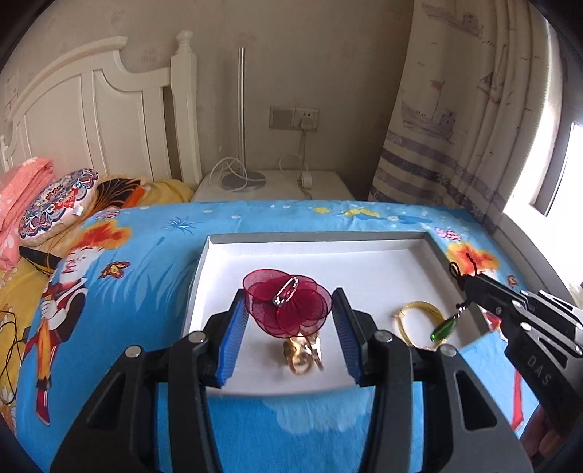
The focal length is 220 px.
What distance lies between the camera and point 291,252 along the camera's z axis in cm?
26.9

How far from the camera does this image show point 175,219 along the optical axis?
303 millimetres

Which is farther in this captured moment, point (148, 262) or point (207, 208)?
point (207, 208)

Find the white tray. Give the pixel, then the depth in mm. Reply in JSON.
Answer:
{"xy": [313, 239], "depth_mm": 267}

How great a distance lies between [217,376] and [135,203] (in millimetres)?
754

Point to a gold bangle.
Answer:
(415, 320)

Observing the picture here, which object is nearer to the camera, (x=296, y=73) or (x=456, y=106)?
(x=456, y=106)

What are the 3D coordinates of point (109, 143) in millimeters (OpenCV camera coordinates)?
(-729, -387, 620)

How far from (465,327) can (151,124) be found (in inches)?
38.77

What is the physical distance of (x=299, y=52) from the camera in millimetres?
571

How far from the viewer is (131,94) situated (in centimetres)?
52.7

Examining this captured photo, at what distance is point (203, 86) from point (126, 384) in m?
0.851

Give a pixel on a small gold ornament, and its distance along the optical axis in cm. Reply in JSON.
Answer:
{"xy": [303, 355], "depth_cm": 16.0}

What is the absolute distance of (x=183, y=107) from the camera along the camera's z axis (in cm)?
59.2

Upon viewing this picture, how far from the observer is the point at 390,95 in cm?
68.1

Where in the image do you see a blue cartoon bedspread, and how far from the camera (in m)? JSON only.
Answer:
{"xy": [145, 262], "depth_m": 0.239}

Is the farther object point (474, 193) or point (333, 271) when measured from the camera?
point (474, 193)

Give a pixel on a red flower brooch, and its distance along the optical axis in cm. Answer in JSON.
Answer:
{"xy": [287, 305], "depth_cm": 11.3}

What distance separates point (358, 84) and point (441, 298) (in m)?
0.780

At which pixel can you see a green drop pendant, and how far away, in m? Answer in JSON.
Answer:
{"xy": [444, 329], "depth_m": 0.157}

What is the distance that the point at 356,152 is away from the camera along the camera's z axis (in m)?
0.832

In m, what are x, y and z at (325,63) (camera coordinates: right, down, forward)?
(0.124, -0.622, 0.604)

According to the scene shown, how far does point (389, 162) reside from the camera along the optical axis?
1.941ft
